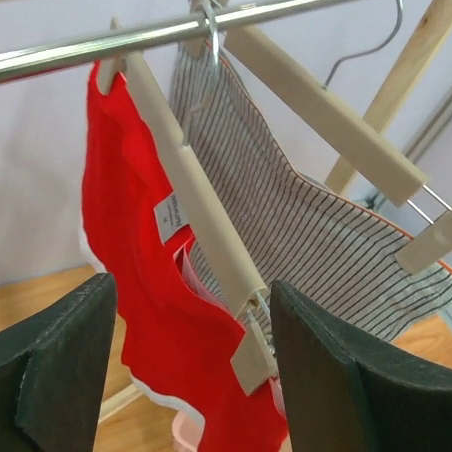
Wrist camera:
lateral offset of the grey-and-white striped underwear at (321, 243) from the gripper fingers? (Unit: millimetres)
94 millimetres right
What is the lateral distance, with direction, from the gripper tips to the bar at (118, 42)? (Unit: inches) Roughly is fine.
1 inch left
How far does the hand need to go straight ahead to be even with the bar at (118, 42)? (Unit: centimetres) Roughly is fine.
8 centimetres
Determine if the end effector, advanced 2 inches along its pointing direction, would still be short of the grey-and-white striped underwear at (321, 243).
Yes
